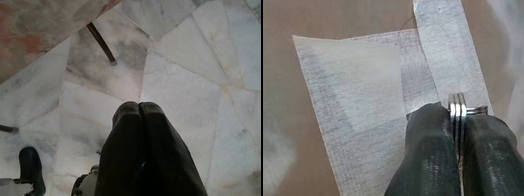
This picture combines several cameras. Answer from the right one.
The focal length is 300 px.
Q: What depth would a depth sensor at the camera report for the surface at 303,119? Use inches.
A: Approximately 4.1 inches.
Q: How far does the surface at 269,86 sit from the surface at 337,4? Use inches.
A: Approximately 1.5 inches.
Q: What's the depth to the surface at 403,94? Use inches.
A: Approximately 5.0 inches.
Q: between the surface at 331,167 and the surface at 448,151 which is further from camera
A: The surface at 331,167.
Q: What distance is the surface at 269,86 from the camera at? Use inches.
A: Approximately 3.9 inches.
